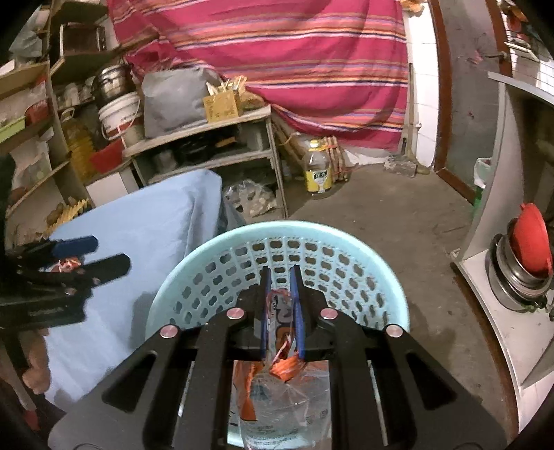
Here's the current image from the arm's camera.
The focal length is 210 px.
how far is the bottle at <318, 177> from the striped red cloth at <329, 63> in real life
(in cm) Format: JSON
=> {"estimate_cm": 72.1}
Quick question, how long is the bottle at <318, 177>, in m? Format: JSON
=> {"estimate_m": 0.312}
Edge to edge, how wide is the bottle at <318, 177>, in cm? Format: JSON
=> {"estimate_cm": 15.1}
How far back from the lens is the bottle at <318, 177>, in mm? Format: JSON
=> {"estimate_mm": 1160}
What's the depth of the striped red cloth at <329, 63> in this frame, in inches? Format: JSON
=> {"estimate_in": 38.8}
